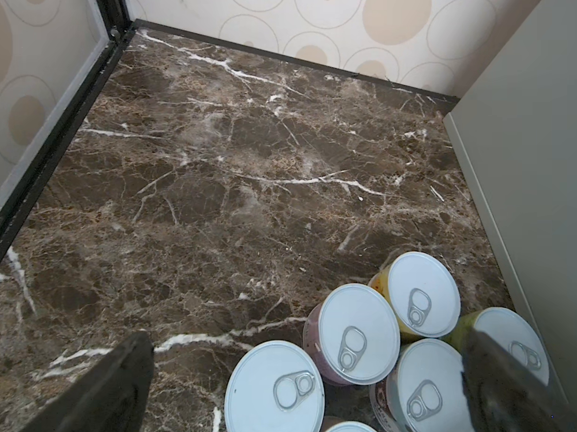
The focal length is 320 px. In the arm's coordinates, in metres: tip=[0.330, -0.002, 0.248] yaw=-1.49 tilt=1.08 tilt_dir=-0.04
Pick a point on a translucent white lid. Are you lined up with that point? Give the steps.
Translucent white lid: pixel (422, 289)
Spot straight below the gripper: (253, 385)
Offset right in the image ≈ 0.157 m
Offset up in the image ≈ 0.074 m
Image right, in the arm's axes = (cos(yaw), sin(yaw)) = (cos(-1.49), sin(-1.49)) = (0.081, -0.997)
Image up, in the arm's axes = (-sin(yaw), cos(yaw)) = (0.997, 0.081)
Move = offset right × image right + offset up × image up = 0.157 × (0.081, -0.997) + 0.074 × (0.997, 0.081) = (0.086, -0.151) m
Goal = tip + move = (0.330, -0.002) + (0.086, -0.151) = (0.416, -0.153) m
Distance to move = √(0.086² + (-0.151)²) = 0.174 m
Lined up (within 0.02 m)? 0.174 ≥ 0.02, so no
